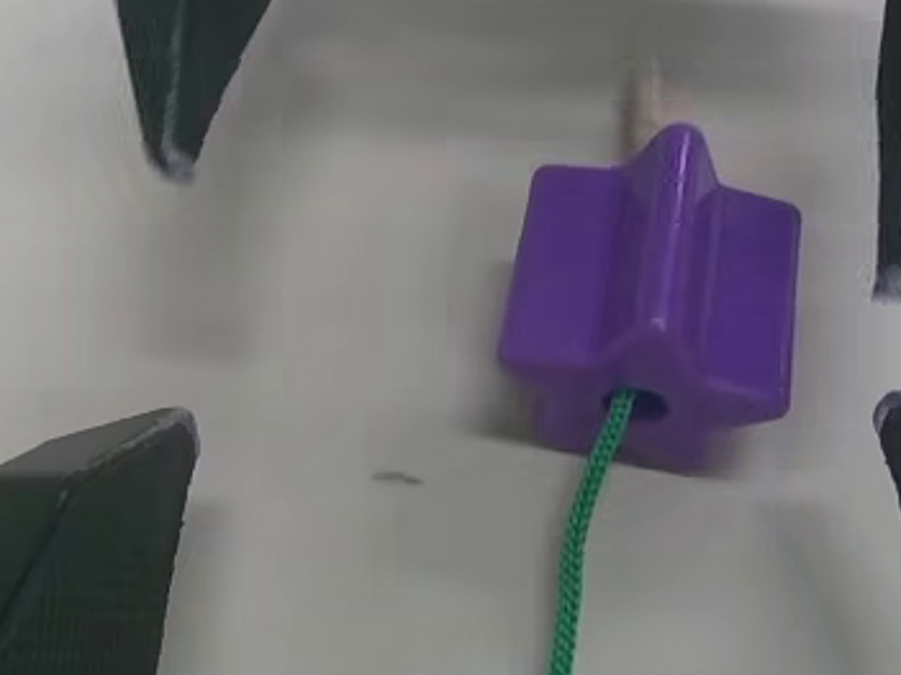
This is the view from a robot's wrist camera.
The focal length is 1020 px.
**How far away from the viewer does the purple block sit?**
105 millimeters

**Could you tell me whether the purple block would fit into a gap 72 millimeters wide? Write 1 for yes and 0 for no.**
1

